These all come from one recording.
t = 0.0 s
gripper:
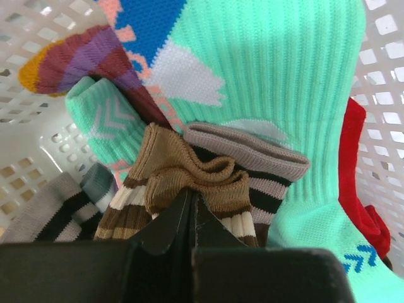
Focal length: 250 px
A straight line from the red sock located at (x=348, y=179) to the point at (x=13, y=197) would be 22 cm long.
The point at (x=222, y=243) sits 7 cm from the camera.
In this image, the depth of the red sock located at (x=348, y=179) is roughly 14 cm.
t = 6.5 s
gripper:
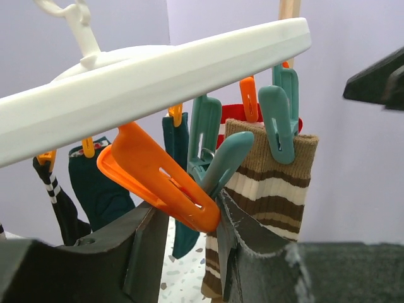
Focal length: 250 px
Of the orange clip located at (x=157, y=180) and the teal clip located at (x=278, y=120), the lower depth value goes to the orange clip.
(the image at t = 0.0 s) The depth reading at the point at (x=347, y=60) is 9 cm.
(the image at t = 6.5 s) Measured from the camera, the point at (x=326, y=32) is 47 cm away.
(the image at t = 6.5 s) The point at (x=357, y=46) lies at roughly 44 cm from the camera.
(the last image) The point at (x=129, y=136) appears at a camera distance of 8 cm.
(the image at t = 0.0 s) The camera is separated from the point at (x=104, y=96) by 12 cm.
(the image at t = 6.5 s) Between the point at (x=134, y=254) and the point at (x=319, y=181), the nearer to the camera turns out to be the point at (x=134, y=254).
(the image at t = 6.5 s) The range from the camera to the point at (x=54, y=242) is 63 cm.
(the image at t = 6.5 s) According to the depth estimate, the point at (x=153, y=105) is 7 cm from the camera.
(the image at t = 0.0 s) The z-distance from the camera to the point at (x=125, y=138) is 13 cm.
